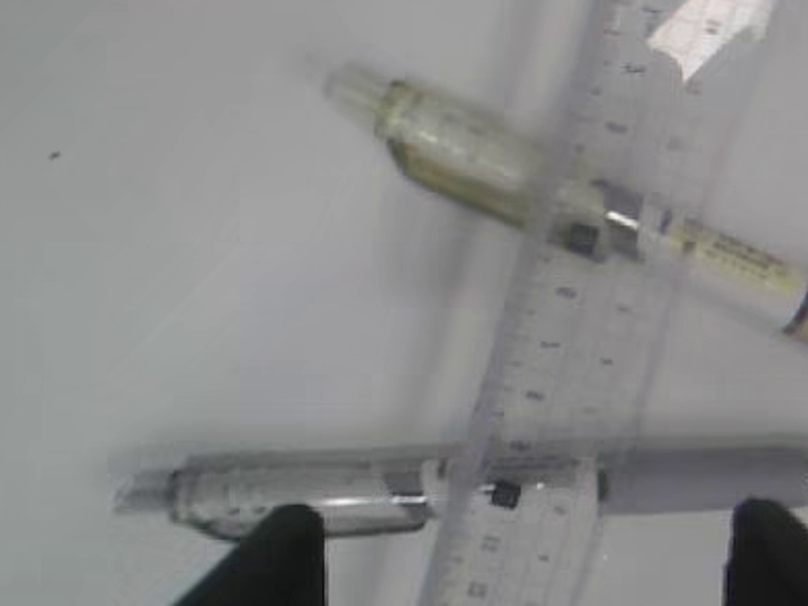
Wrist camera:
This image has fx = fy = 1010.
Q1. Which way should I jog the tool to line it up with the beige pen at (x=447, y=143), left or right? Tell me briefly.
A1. The beige pen at (x=447, y=143)? left.

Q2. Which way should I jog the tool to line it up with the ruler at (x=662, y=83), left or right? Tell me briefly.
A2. The ruler at (x=662, y=83)? right.

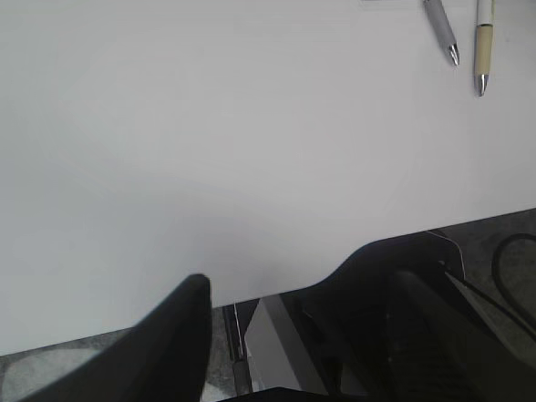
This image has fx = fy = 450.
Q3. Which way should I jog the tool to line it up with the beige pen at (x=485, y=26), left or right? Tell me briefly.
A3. The beige pen at (x=485, y=26)? right.

